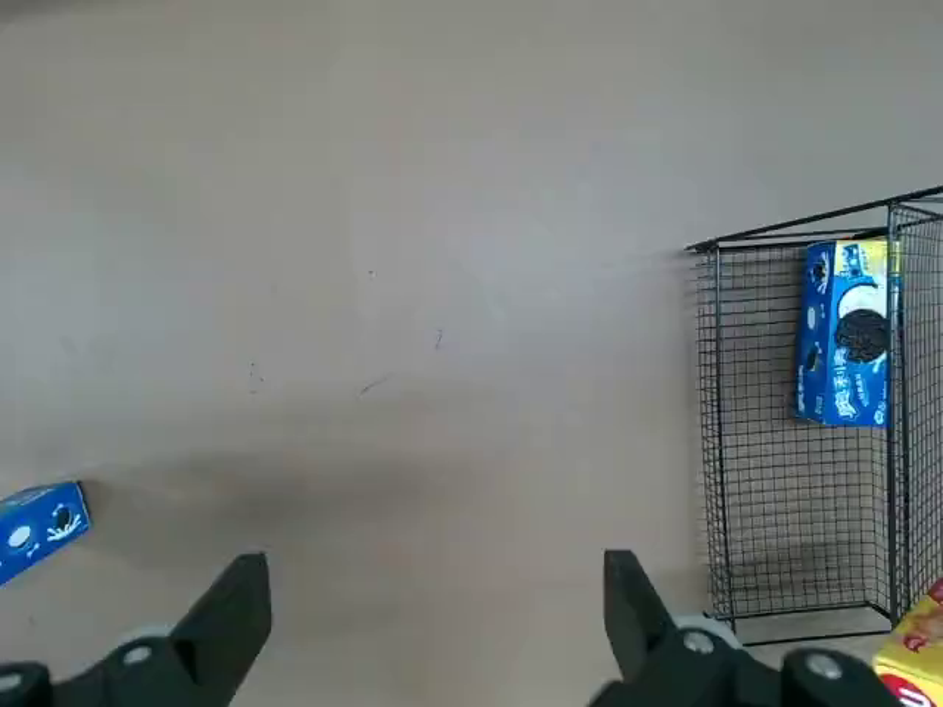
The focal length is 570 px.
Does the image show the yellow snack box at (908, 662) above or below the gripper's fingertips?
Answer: below
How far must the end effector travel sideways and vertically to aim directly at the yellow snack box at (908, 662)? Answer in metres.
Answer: right: 0.273, then down: 0.153
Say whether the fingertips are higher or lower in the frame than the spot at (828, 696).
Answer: higher
